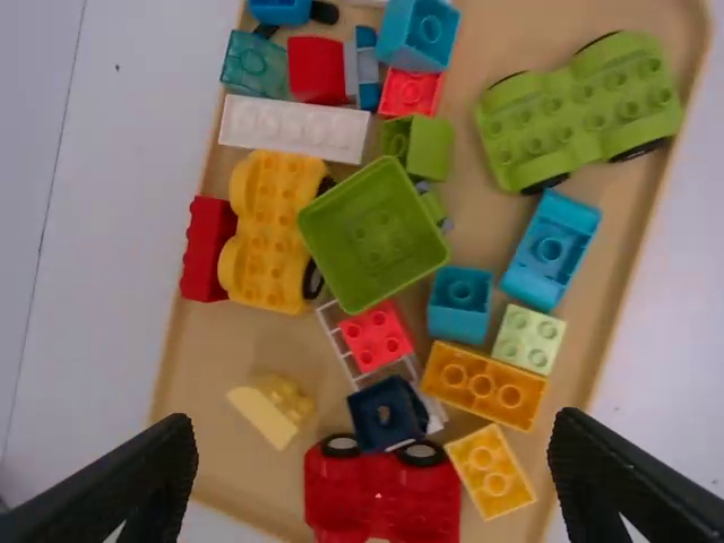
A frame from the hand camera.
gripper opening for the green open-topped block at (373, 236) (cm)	6.7
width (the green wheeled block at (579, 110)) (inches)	2.1
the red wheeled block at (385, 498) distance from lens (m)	0.260
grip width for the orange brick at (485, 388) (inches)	1.3
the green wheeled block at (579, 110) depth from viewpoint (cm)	22.5
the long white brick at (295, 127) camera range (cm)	27.6
